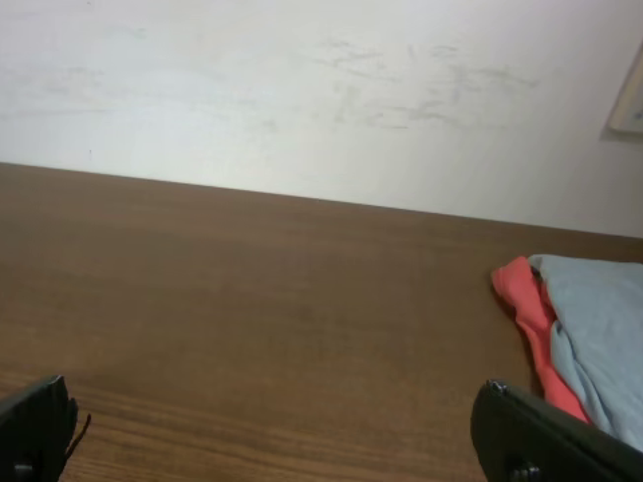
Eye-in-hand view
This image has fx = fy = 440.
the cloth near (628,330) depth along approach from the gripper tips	22.2 centimetres.
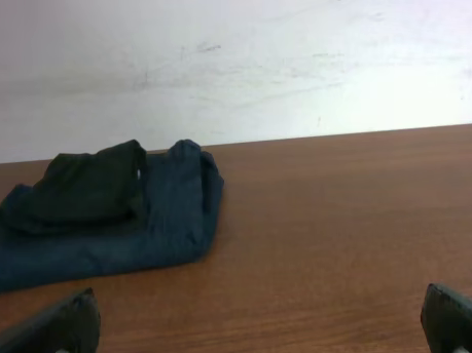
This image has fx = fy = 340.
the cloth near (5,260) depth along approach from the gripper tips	18.5 centimetres.
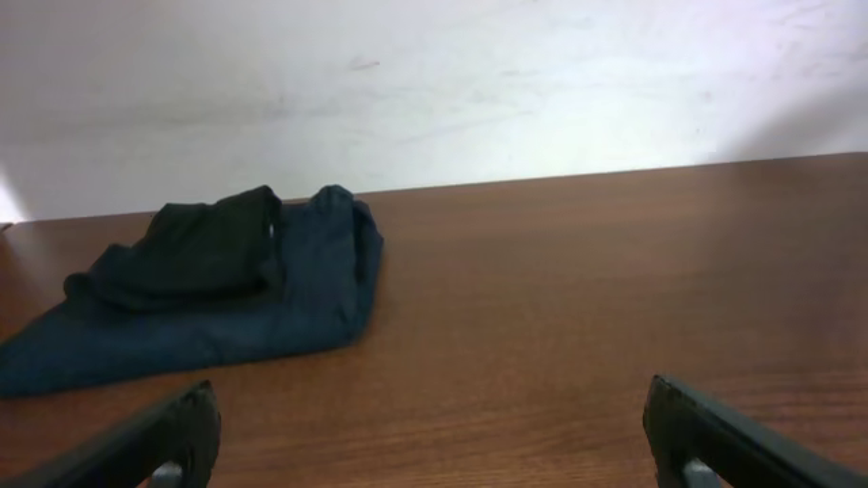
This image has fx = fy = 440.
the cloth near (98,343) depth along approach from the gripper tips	18.5 centimetres.
